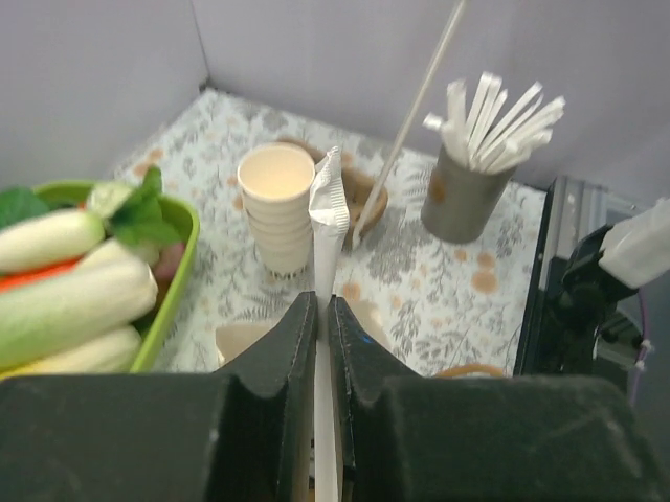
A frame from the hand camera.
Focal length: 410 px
**Question:** Of the spot at pixel [43, 220] and the spot at pixel [488, 22], is the latter farther from the camera? Answer yes or no.
**Answer:** Yes

**Question:** Quick check: how far is the spot at pixel [488, 22] from the spot at pixel [272, 245]? No need to be exact. Say it as you would aloud.
**Answer:** Forty-six centimetres

**Question:** For this image, determine the depth of the spot at pixel [130, 359]. No need to be exact. Say it as you would aloud.
**Answer:** Forty-eight centimetres

**Question:** Can you estimate how far the spot at pixel [656, 176] is from the spot at pixel [43, 220]? No need to be exact. Say it as you would aloud.
**Answer:** Ninety-one centimetres

**Question:** What's the depth of the spot at pixel [18, 103] in this frame? No need to be exact. Say it as you would aloud.
**Answer:** Fifty-five centimetres

**Question:** Need depth of the spot at pixel [311, 84] from the camera. No need to be exact. Say it as you would aloud.
**Answer:** Eighty centimetres

